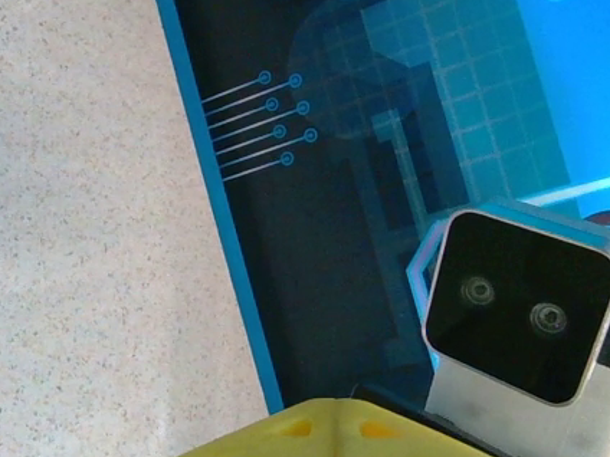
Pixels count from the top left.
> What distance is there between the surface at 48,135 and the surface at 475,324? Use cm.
43.6
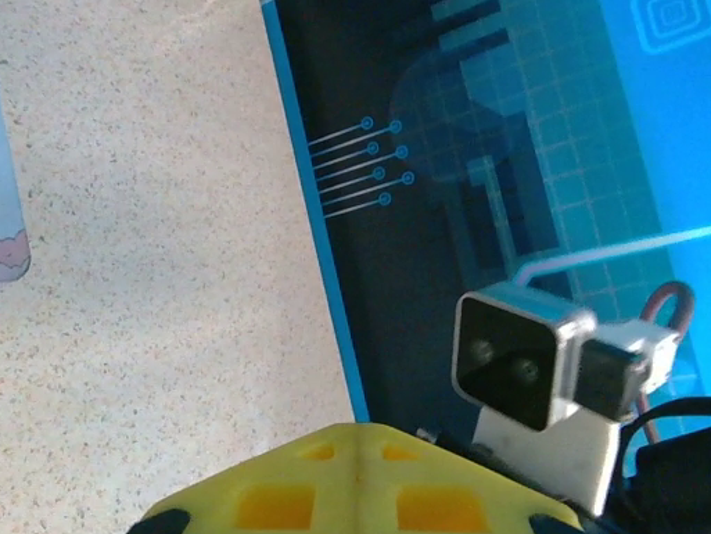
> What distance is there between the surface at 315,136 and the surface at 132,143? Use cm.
36.1
